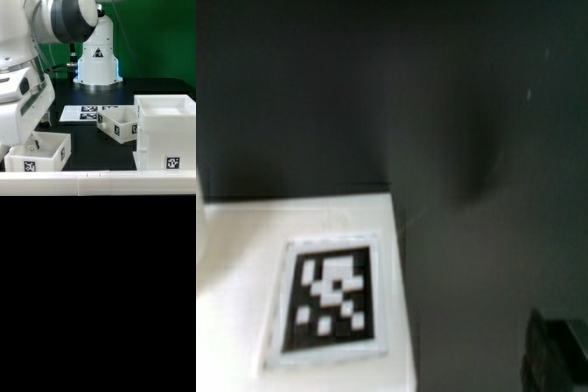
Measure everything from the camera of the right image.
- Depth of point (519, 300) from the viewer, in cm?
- 11 centimeters.
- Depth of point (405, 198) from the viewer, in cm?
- 9 centimeters.
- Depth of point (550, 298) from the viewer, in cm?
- 12 centimeters.
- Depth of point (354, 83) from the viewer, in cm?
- 8 centimeters.
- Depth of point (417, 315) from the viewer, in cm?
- 11 centimeters.
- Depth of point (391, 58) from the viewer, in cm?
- 8 centimeters.
